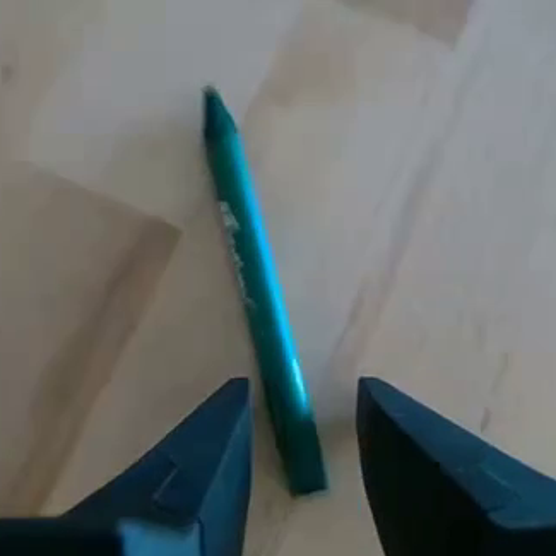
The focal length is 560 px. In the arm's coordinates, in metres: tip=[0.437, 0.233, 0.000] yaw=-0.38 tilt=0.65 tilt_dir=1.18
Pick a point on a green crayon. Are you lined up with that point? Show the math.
Green crayon: pixel (257, 288)
Going straight down, the gripper lands at: (312, 399)
Offset right in the image ≈ -0.012 m
Offset up in the image ≈ 0.021 m
Image right, in the arm's axes = (cos(yaw), sin(yaw)) = (cos(-0.38), sin(-0.38)) = (0.929, -0.371)
Image up, in the arm's axes = (-sin(yaw), cos(yaw)) = (0.371, 0.929)
Move = offset right × image right + offset up × image up = -0.012 × (0.929, -0.371) + 0.021 × (0.371, 0.929) = (-0.003, 0.024) m
New position = tip + move = (0.437, 0.233) + (-0.003, 0.024) = (0.434, 0.257) m
Length of the move = √((-0.003)² + 0.024²) = 0.024 m
Lined up (within 0.02 m)? 0.024 ≥ 0.02, so no
